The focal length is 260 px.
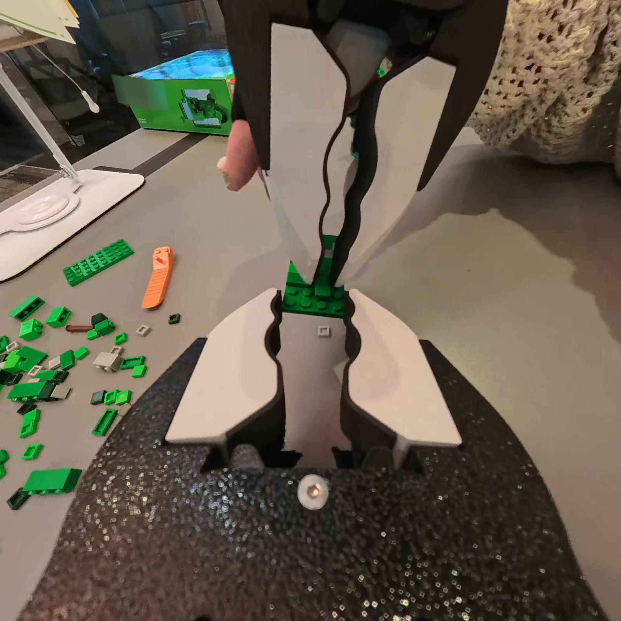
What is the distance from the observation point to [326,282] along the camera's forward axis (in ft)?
0.454

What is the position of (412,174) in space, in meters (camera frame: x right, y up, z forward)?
(0.042, 0.056, 0.106)

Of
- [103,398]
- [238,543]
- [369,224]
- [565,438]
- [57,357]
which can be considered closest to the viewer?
[238,543]

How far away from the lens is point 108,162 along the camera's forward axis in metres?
0.446

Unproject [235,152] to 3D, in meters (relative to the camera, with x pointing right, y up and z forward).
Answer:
(-0.031, 0.065, 0.108)

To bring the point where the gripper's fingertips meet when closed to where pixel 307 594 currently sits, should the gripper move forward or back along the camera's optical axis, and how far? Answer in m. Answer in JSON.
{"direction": "back", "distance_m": 0.106}

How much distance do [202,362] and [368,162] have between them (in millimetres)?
101

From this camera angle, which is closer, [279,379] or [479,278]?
[279,379]

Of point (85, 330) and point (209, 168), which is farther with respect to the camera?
point (209, 168)

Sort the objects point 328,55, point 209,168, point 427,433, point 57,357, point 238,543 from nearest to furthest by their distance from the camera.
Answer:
1. point 238,543
2. point 427,433
3. point 328,55
4. point 57,357
5. point 209,168

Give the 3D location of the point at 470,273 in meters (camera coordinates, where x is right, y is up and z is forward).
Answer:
(0.128, 0.030, 0.209)

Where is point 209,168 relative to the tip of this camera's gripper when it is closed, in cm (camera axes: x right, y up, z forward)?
(-15.0, 20.2, 24.1)

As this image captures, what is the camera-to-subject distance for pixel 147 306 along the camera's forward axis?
0.727 feet

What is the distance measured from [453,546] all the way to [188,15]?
4.512 meters

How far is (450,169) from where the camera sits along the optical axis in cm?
30.4

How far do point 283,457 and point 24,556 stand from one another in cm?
13.7

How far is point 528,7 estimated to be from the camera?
0.516 ft

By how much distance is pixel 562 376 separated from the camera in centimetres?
15.4

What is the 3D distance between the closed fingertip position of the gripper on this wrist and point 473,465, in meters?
0.103

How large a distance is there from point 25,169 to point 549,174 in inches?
156.89

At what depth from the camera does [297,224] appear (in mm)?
110

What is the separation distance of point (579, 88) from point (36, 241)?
0.535 m

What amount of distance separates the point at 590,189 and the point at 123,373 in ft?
1.451

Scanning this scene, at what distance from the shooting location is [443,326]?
18.3 centimetres

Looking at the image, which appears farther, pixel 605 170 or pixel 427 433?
pixel 605 170

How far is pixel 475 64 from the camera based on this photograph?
9.2 cm

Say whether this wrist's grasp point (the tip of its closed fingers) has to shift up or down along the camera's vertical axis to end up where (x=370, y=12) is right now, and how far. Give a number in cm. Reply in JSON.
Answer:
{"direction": "up", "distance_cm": 8.9}
